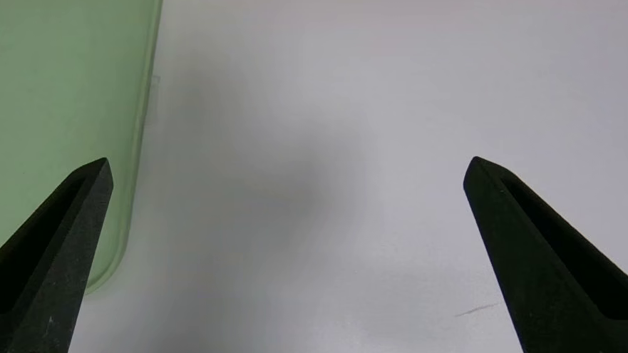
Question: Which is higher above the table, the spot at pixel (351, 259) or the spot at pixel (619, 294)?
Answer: The spot at pixel (619, 294) is higher.

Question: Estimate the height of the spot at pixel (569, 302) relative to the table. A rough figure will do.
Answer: Its height is 19 centimetres.

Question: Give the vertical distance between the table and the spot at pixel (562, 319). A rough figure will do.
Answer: Its height is 18 centimetres.

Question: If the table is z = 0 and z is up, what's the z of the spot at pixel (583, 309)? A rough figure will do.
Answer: It's 19 centimetres up.

